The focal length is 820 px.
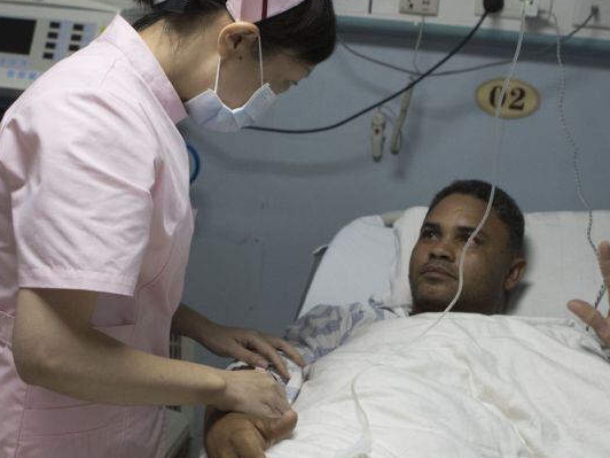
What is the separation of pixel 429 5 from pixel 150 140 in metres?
1.31

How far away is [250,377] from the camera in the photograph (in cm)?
103

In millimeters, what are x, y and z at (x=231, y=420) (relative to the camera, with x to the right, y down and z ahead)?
(-103, 265, 1118)

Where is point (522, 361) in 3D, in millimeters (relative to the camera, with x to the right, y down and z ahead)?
(371, 227, 1418)

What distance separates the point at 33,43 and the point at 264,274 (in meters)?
0.91

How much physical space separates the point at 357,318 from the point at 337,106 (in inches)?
29.6

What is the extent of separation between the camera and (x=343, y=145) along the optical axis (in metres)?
2.28

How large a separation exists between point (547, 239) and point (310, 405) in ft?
2.91

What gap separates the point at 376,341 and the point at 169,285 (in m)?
0.53

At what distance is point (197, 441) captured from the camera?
97.0 inches

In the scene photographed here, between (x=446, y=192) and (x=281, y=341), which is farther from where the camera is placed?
(x=446, y=192)

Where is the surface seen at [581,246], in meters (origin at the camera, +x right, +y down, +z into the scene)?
(0.62, 0.04, 1.87)

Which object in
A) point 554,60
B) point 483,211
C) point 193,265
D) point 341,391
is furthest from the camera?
point 193,265

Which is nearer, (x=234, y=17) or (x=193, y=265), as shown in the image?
(x=234, y=17)

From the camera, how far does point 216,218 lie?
2.43 meters

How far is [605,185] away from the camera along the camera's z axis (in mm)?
2128

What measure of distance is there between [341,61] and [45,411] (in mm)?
1417

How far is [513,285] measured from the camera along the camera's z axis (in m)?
1.82

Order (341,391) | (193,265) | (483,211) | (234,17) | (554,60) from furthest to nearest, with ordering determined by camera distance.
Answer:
1. (193,265)
2. (554,60)
3. (483,211)
4. (341,391)
5. (234,17)

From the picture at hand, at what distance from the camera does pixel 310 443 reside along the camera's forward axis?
1.11 meters

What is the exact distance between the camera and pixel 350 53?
2212mm

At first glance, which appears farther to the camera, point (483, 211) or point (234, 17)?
point (483, 211)

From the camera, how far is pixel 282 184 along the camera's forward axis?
2357 millimetres
